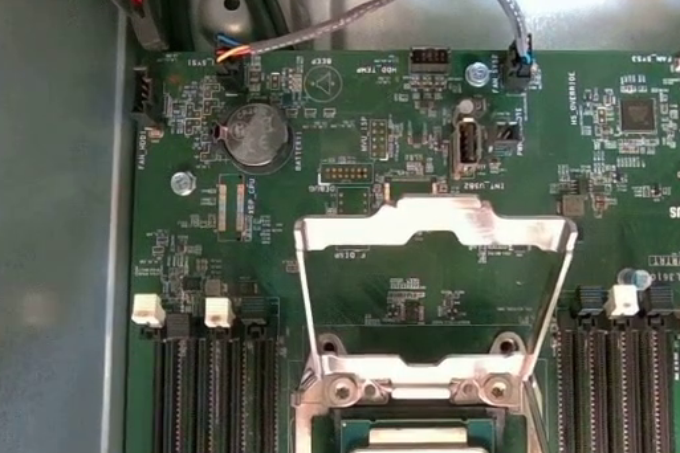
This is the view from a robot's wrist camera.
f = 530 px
Measured from the camera, the chip seen at [638, 109] is 6.6 in away.
To fit around the chip seen at [638, 109], the fingers should spread 0.4 in.
